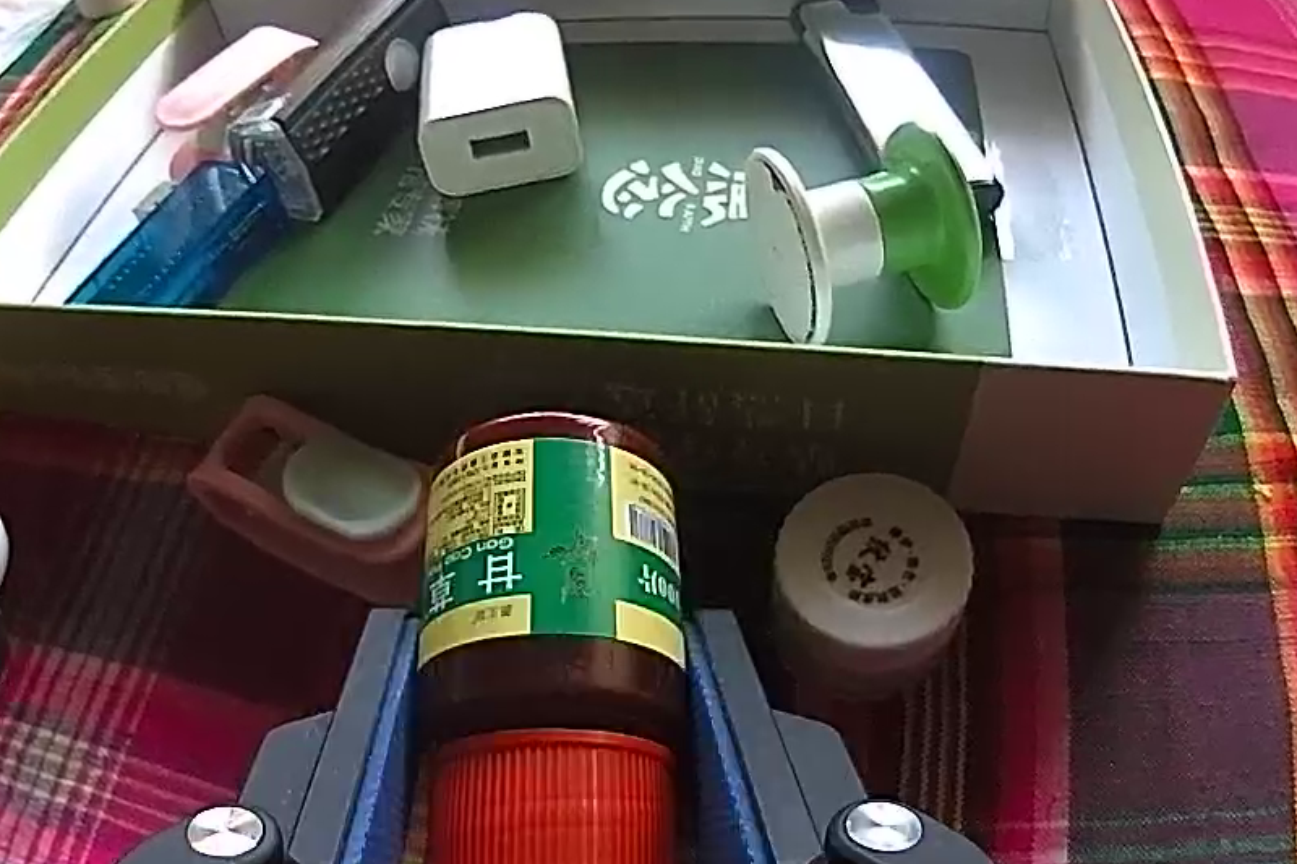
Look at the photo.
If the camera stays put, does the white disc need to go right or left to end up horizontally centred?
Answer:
right
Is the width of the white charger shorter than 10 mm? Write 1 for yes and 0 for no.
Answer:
0
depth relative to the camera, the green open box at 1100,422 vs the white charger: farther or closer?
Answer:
closer
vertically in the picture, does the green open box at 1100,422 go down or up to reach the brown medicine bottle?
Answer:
down
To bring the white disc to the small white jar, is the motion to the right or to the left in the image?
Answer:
right
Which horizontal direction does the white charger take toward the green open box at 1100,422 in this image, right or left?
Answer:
right
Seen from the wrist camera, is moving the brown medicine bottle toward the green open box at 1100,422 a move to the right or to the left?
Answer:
right
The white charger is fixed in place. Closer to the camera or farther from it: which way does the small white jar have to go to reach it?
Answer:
farther
